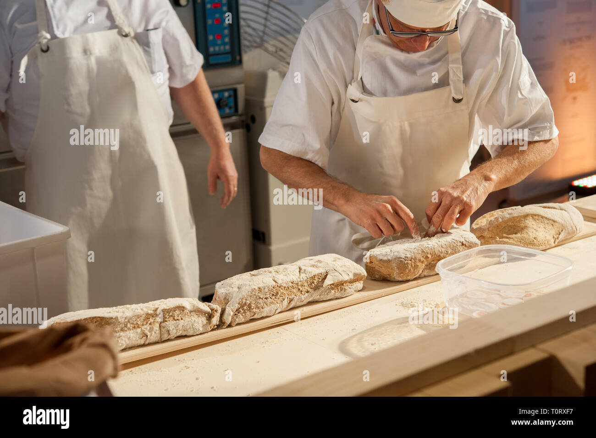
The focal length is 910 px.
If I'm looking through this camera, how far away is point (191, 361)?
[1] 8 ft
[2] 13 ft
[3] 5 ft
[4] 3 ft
3
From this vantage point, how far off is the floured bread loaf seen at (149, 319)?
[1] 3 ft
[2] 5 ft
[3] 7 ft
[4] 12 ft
2
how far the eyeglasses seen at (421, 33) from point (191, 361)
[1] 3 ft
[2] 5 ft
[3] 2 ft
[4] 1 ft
1
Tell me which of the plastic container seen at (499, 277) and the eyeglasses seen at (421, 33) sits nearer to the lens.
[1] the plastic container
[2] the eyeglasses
1
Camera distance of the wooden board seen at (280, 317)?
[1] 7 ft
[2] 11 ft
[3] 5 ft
3
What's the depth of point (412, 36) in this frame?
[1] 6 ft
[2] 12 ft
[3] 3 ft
1
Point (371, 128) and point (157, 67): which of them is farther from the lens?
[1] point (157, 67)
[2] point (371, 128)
1
